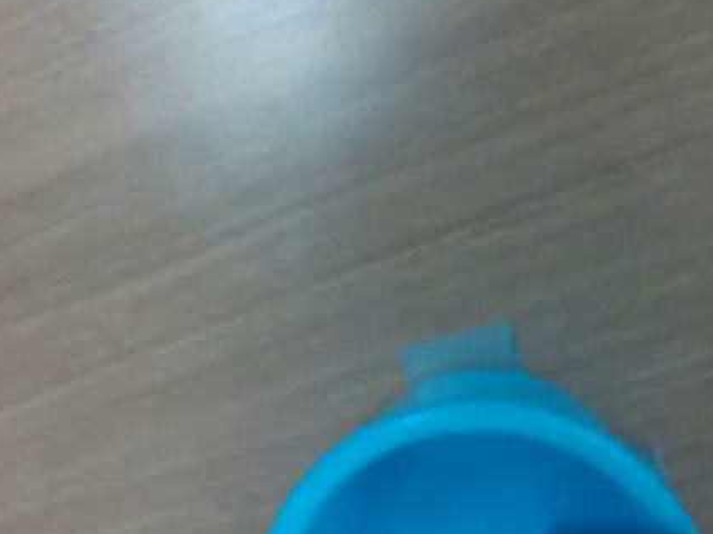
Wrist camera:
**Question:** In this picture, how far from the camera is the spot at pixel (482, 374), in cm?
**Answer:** 27.9 centimeters.

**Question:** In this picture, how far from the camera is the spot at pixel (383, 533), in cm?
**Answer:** 29.0 centimeters.

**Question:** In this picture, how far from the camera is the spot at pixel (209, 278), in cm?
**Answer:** 29.7 centimeters.

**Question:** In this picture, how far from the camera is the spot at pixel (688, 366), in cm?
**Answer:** 28.0 centimeters.

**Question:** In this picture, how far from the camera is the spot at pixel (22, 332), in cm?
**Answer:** 30.7 centimeters.

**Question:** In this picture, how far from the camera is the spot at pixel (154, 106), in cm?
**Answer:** 29.4 centimeters.

